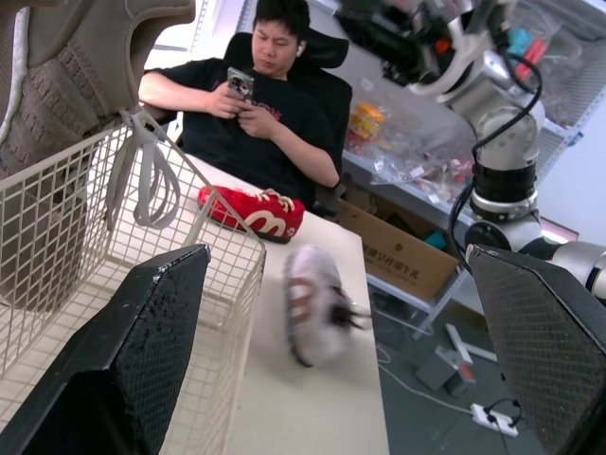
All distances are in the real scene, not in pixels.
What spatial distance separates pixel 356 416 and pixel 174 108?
1.019m

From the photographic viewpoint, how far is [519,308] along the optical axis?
0.077 m

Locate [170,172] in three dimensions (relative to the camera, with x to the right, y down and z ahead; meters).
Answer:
(-0.092, -0.036, 0.260)

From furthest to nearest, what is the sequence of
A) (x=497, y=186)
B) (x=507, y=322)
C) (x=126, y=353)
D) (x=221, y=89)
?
(x=221, y=89) → (x=497, y=186) → (x=507, y=322) → (x=126, y=353)

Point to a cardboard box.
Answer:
(397, 261)

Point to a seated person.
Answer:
[275,103]

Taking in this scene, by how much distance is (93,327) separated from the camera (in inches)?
2.40

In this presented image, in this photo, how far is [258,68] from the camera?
120.4 centimetres

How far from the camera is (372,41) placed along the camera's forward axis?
0.323 m

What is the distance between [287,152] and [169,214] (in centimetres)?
91.3

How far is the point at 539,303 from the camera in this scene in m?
0.070

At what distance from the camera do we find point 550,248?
377mm

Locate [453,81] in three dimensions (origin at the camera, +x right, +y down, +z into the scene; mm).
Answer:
(136, -129, 335)

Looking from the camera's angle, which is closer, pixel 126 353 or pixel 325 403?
pixel 126 353

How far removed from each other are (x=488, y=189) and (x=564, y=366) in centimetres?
37.7

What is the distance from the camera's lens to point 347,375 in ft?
1.387

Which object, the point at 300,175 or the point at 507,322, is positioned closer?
the point at 507,322

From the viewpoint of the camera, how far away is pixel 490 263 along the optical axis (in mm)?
90

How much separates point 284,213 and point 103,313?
526 millimetres
